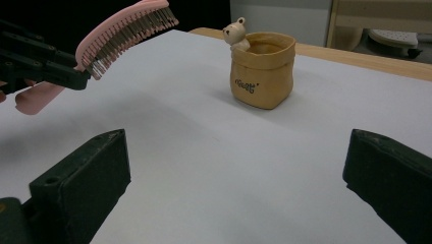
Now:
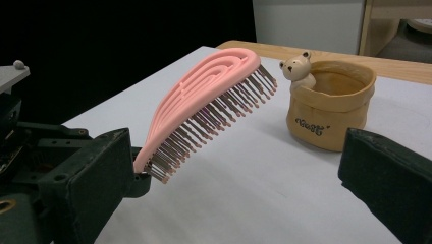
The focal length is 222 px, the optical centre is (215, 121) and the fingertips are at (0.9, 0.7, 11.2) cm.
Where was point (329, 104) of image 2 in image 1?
[257, 62]
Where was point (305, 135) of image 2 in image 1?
[242, 95]
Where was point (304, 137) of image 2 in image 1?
[242, 97]
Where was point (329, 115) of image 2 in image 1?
[258, 73]
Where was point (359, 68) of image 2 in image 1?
[286, 38]
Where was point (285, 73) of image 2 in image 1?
[225, 37]
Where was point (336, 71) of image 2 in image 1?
[271, 42]
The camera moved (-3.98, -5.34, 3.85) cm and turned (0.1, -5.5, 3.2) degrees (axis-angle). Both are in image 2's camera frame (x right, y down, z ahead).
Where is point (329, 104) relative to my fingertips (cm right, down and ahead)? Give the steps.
Match in image 1: (257, 62)
Lens distortion: small
Corrected for the turn = (257, 62) rotated by (-0.1, 5.5, -3.2) degrees = (276, 58)
Shift in x = 276 - 329 = -53 px
Pixels from centre = 276 - 215 = 61 px
Depth = (focal length * move right - pixels from centre * move ahead) / shift = (222 * (-3.98) - 61 * 3.85) / (-53) = (-883.56 - 234.85) / (-53) = -1118.41 / (-53) = 21.1 cm
Right of the camera = (x - centre x) * depth / focal length = (329 - 215) * 21.1 / 222 = 10.8 cm
Down from the camera = (y - centre y) * depth / focal length = (104 - 121) * 21.1 / 222 = -1.6 cm
Offset = (right, down, depth) - fingertips = (10.8, -1.6, 21.1) - (0.9, 0.7, 11.2) = (9.9, -2.3, 9.9) cm
Between the fingers? no
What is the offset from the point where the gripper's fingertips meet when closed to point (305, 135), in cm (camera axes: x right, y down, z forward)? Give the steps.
Match in image 1: (242, 95)
Lens distortion: small
Corrected for the turn = (242, 95) rotated by (-0.1, 5.5, -3.2) degrees = (262, 93)
Shift in x = 262 - 305 = -43 px
Pixels from centre = 262 - 215 = 47 px
Depth = (focal length * move right - pixels from centre * move ahead) / shift = (222 * (-3.98) - 47 * 3.85) / (-43) = (-883.56 - 180.95) / (-43) = -1064.51 / (-43) = 24.8 cm
Right of the camera = (x - centre x) * depth / focal length = (305 - 215) * 24.8 / 222 = 10.1 cm
Down from the camera = (y - centre y) * depth / focal length = (135 - 121) * 24.8 / 222 = 1.6 cm
Offset = (right, down, depth) - fingertips = (10.1, 1.6, 24.8) - (0.9, 0.7, 11.2) = (9.2, 0.9, 13.6) cm
Between the fingers? no
